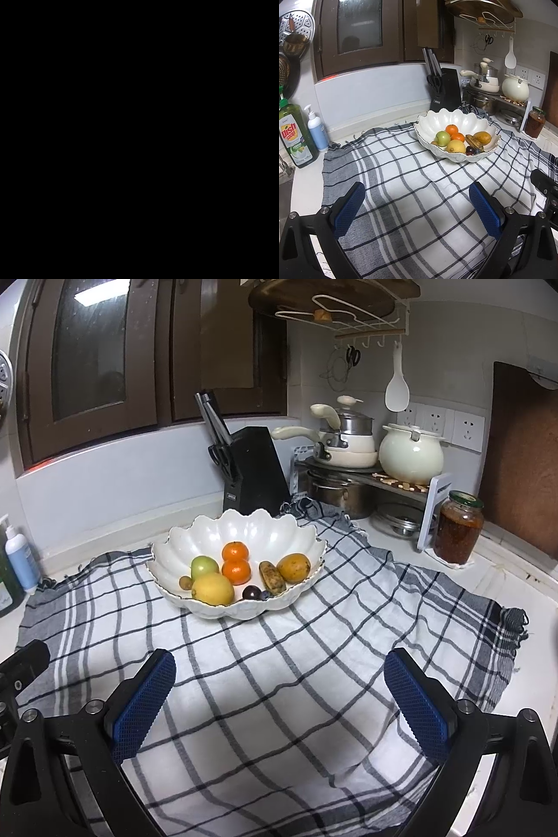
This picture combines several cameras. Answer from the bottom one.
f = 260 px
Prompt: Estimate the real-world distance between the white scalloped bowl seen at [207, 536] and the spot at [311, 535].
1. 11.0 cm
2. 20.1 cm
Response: 2.

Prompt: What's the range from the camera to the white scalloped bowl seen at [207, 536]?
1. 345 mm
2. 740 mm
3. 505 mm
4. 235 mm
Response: 3.

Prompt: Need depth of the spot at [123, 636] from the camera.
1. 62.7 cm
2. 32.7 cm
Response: 2.

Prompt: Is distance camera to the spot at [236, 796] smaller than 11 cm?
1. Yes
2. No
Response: 2.

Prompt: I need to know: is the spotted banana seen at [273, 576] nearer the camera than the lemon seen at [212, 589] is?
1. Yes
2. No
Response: 2.

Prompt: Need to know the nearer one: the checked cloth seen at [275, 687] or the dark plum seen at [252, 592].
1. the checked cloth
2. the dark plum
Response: 1.

